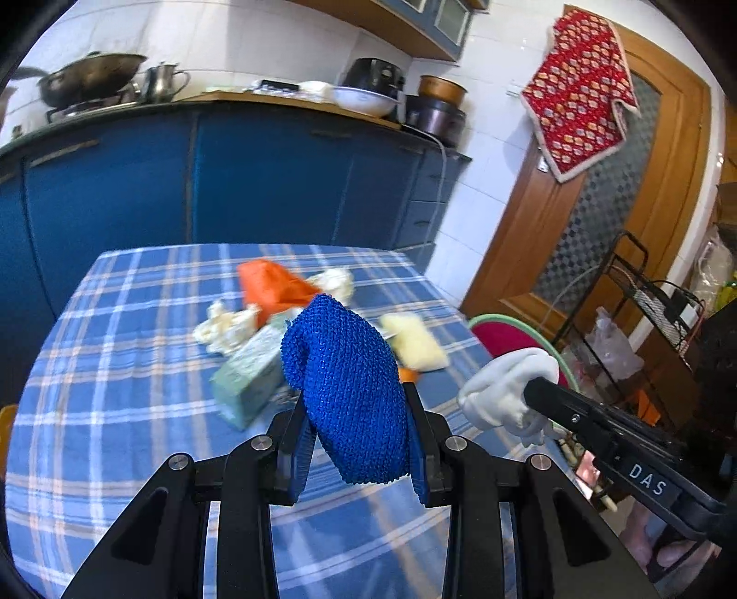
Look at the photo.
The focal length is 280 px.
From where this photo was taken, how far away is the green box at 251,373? Approximately 18.3 cm
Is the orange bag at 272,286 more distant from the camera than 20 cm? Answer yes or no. Yes
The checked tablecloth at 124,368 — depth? Approximately 20.0 cm
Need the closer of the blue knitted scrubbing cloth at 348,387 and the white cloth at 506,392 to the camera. The blue knitted scrubbing cloth
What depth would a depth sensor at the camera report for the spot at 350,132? Approximately 67.6 cm
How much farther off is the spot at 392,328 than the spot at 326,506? Approximately 15.4 cm
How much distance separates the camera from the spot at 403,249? Approximately 128.7 cm
